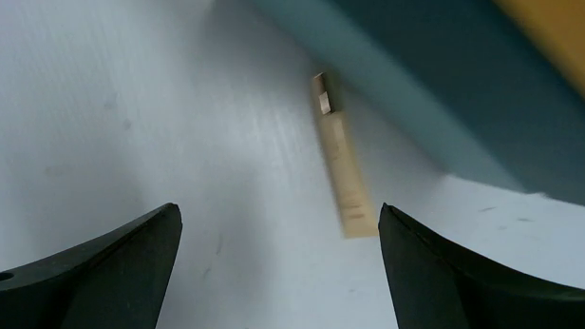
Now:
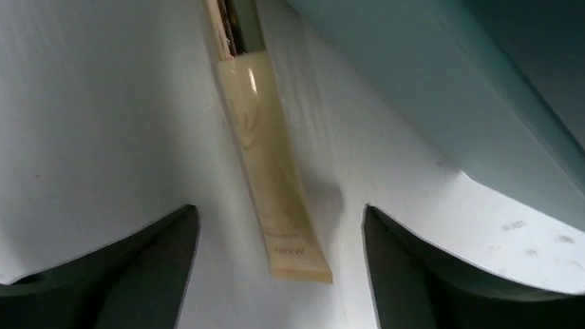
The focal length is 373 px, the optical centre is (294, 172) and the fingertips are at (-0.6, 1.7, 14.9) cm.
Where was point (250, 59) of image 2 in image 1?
[337, 114]
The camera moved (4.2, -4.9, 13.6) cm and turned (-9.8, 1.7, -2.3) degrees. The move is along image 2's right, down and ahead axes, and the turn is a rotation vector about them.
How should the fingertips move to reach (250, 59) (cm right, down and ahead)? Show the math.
Same point in image 1: (337, 114)
Lens distortion: small
Without the rotation = (337, 114) rotated by (9.8, -1.7, 2.3) degrees = (331, 48)
Disparity in x = 331 - 250 = 81 px
Pixels from centre = 331 - 294 = 37 px
Depth = (focal length * move right - pixels from centre * move ahead) / disparity = (373 * 4.2 - 37 * 13.6) / 81 = (1566.6 - 503.2) / 81 = 1063.4 / 81 = 13.1 cm
Right of the camera = (x - centre x) * depth / focal length = (250 - 294) * 13.1 / 373 = -1.5 cm
Down from the camera = (y - centre y) * depth / focal length = (59 - 172) * 13.1 / 373 = -4.0 cm
Offset = (right, down, depth) - fingertips = (-1.5, -4.0, 13.1) - (-0.6, 1.7, 14.9) = (-0.9, -5.7, -1.8) cm
If I closed now, would that point be between the fingertips? no
